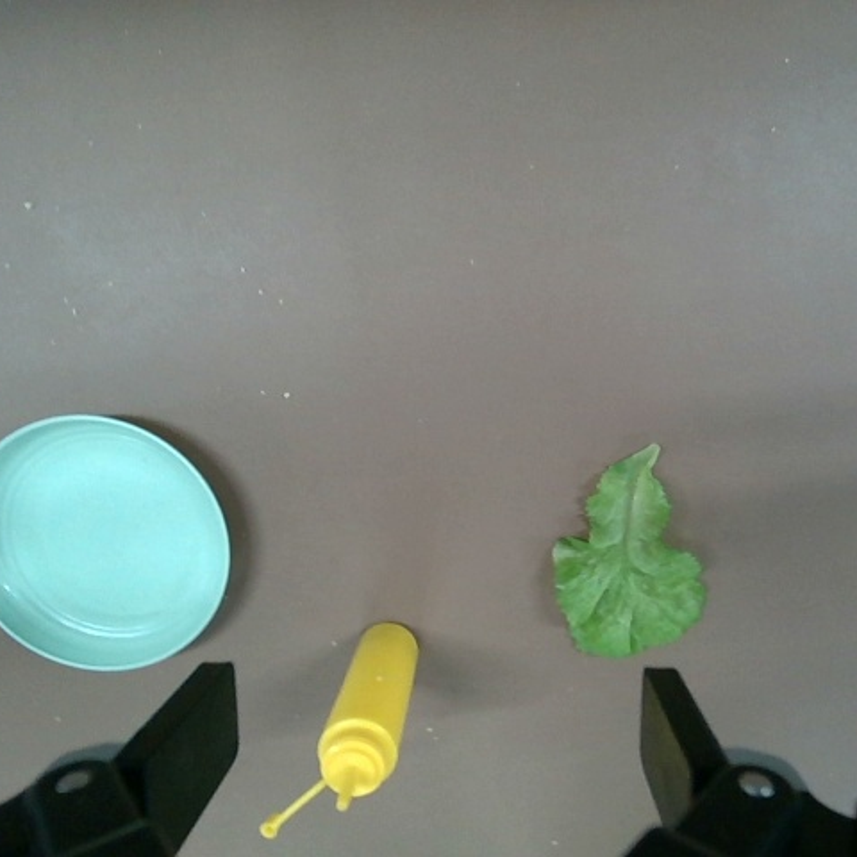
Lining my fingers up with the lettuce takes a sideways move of twelve centimetres right.
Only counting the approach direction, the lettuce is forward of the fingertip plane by thirty-six centimetres.
